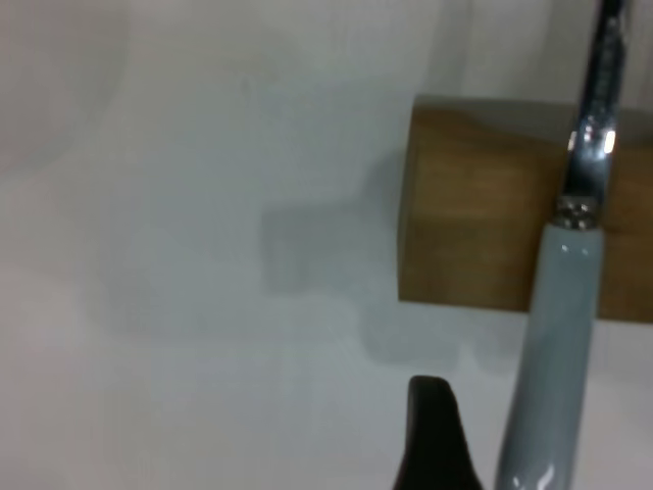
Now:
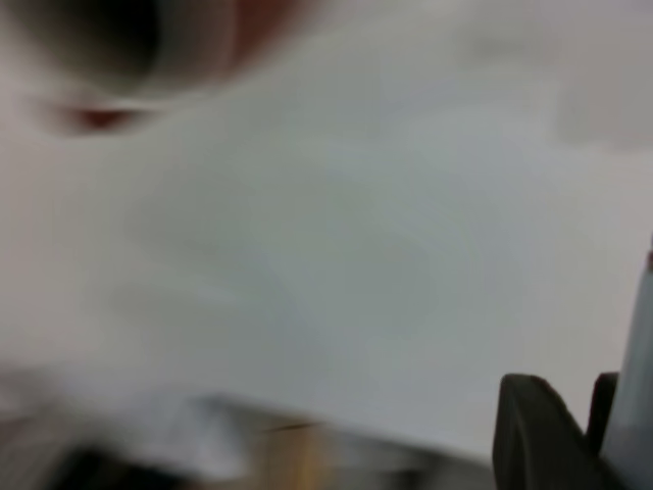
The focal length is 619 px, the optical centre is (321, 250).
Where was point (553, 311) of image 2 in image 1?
out of view
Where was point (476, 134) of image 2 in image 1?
[102, 323]
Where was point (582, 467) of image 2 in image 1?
on the gripper
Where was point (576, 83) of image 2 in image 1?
[221, 273]
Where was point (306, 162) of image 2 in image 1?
out of view
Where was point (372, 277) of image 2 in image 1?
out of view
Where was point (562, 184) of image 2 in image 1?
[218, 390]
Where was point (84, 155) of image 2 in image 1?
out of view
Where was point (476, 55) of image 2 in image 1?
[87, 225]
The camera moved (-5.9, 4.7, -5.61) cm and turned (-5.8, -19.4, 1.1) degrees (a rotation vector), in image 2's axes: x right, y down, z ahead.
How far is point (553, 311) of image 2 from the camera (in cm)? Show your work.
Same point in image 1: out of view, so can't triangulate
Depth ≈ 27.2 cm
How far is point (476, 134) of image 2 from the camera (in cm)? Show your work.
Same point in image 1: (102, 323)
Lens distortion: small
Without the rotation = (102, 323) rotated by (5.8, 19.4, -1.1) degrees = (322, 259)
Shift in x = 322 - 476 = -154 px
Pixels from centre = 322 - 321 = 1 px
Depth = (focal length × move right - pixels from centre × move ahead) / shift = (619 × (-5.9) - 1 × (-5.61)) / (-154) = (-3652.1 - (-5.61)) / (-154) = -3646.49 / (-154) = 23.7 cm
